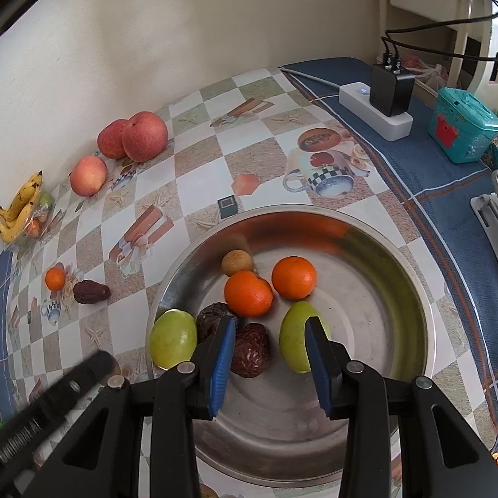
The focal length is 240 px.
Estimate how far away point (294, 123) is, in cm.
26.5
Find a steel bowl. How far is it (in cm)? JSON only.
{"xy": [395, 268], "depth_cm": 16.7}
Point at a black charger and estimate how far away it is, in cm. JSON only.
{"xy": [384, 104], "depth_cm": 21.6}
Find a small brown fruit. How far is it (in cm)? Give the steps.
Location: (236, 262)
Edges: (221, 266), (252, 258)
Apparent size = sqrt((252 - 221)**2 + (266 - 258)**2) = 32 px
Actual size ~ 2.9 cm
Depth = focal length * actual size / apparent size = 240 * 2.9 / 32 = 21.8 cm
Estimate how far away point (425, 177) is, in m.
0.212
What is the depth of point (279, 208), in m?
0.199
